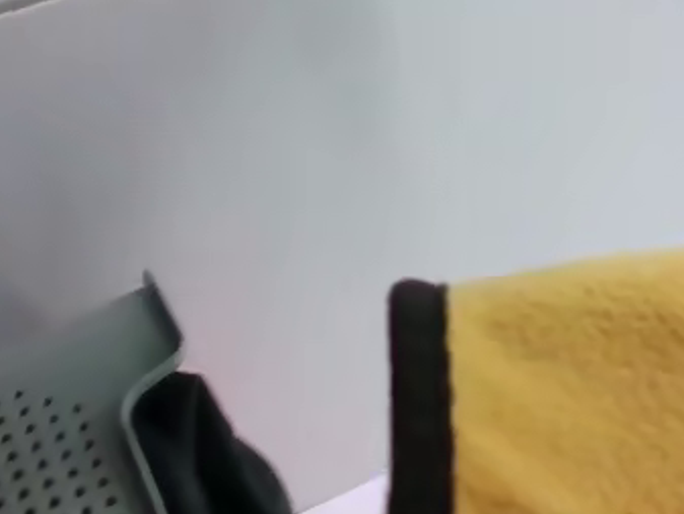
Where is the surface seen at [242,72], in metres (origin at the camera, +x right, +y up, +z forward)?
(-0.055, 0.102, 0.678)

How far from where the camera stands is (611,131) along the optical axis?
2.610 ft

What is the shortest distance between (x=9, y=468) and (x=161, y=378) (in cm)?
7.0

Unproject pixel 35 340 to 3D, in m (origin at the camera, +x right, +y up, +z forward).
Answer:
(-0.137, -0.037, 0.565)

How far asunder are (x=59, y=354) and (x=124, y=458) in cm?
6.5

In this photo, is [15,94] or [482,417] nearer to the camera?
[482,417]

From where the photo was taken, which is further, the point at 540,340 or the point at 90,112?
the point at 90,112

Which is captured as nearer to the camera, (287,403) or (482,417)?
(482,417)

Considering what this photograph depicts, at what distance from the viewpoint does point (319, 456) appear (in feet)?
2.742

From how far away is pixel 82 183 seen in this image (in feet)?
2.212

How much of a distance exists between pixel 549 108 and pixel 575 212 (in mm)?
85

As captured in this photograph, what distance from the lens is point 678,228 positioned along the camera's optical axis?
85.6cm

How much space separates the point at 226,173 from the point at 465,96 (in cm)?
15.4

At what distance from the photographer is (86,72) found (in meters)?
0.645

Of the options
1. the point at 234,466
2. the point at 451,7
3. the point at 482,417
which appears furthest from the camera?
the point at 451,7

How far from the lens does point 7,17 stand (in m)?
0.616

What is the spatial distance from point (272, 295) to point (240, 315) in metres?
0.023

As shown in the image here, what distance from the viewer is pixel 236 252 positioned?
733 mm

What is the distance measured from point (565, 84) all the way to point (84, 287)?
12.50 inches

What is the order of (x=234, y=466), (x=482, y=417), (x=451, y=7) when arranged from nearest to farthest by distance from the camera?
(x=482, y=417)
(x=234, y=466)
(x=451, y=7)

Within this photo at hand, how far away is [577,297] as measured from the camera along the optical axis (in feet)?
0.495

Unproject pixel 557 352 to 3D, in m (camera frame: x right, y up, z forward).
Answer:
(0.025, -0.011, 0.144)

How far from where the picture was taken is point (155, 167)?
68.6 centimetres
